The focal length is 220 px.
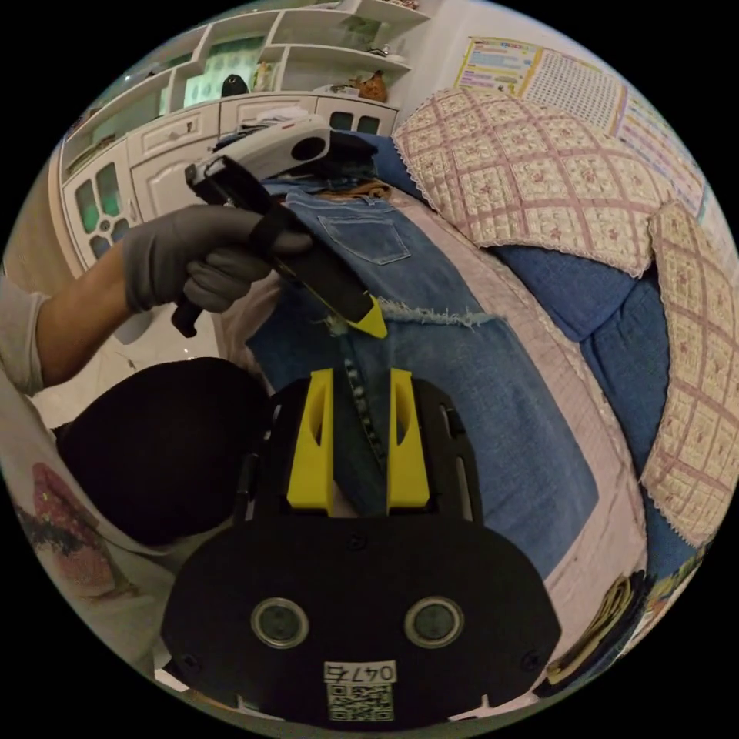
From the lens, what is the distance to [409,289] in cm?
41.2

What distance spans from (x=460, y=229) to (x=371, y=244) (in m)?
0.472

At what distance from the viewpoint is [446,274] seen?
47.2 centimetres

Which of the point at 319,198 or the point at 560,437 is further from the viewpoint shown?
the point at 319,198

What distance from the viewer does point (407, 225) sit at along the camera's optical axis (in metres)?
0.564

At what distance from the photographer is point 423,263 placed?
0.472 metres

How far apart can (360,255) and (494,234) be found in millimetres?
514

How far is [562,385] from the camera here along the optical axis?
41.1 centimetres

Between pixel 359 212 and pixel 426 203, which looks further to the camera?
pixel 426 203

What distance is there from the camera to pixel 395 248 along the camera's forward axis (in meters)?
0.479

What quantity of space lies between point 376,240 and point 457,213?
18.06 inches

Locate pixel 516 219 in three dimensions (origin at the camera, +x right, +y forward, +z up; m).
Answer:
(0.469, 0.503, 0.505)

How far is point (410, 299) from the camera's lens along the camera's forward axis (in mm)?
398

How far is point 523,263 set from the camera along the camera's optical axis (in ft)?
1.873

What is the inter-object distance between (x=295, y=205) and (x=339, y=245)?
239 mm

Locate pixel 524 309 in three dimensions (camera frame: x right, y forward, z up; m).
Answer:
(0.446, 0.529, 0.192)

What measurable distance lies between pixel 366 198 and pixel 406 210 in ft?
0.572

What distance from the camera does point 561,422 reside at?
344 mm

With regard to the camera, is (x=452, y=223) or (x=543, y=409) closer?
(x=543, y=409)

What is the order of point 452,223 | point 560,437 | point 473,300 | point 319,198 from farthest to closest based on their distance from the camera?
point 452,223 → point 319,198 → point 473,300 → point 560,437

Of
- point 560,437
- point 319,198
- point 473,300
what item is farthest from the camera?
point 319,198

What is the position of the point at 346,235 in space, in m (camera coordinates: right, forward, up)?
(-0.064, 0.464, 0.339)

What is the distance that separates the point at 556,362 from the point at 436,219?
0.691m
